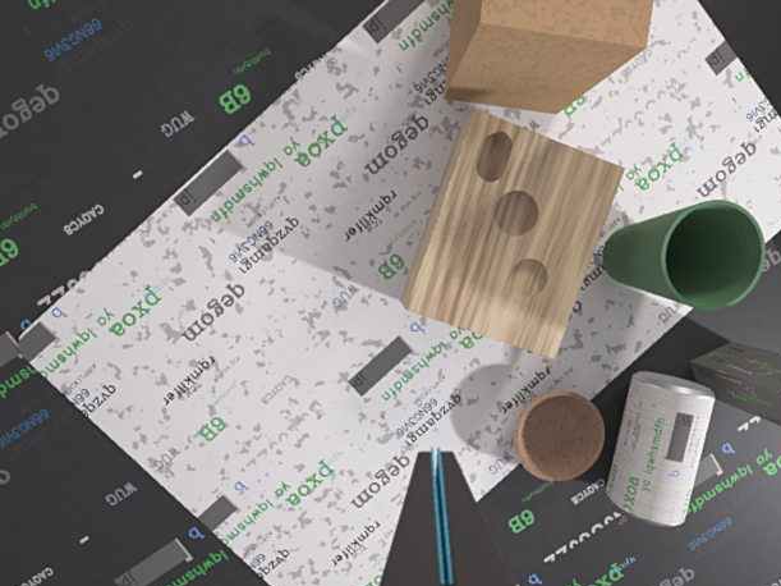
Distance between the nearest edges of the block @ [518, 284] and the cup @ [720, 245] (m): 0.031 metres
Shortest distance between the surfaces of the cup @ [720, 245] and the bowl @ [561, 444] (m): 0.106 metres
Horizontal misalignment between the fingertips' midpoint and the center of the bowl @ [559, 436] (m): 0.186 metres
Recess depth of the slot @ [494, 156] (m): 0.014 metres
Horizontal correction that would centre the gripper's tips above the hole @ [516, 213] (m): 0.131 metres
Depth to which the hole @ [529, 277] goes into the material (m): 0.006 metres
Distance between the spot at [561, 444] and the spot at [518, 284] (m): 0.178 metres
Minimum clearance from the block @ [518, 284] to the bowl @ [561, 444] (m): 0.042 metres
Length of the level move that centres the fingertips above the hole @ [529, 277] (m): 0.114 metres
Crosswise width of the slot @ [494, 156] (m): 0.021 metres
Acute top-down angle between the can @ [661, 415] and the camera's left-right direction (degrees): 80 deg
